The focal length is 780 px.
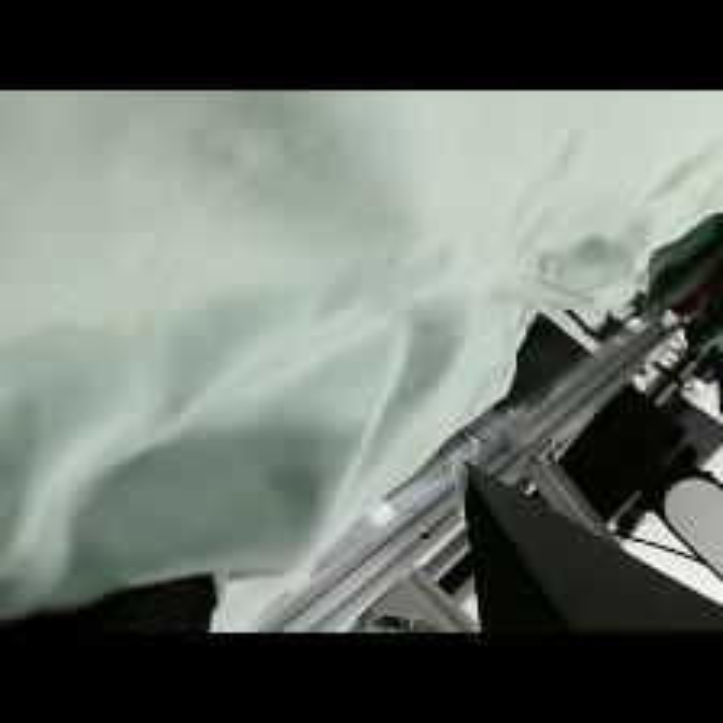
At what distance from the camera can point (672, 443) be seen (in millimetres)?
671

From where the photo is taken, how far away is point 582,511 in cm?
54.5

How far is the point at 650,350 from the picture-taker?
2.271ft

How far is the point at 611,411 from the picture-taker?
0.689 metres

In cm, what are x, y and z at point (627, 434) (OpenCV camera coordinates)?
(25.8, 5.3, 68.7)

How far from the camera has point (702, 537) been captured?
0.658 meters

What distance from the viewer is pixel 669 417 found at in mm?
681

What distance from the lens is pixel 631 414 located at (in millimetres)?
689

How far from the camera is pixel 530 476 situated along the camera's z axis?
0.557 metres

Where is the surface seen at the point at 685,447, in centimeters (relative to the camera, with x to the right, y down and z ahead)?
(30.2, 6.3, 67.2)

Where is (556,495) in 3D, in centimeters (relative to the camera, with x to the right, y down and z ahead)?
(15.8, 8.7, 55.7)

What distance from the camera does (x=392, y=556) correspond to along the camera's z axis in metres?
0.446
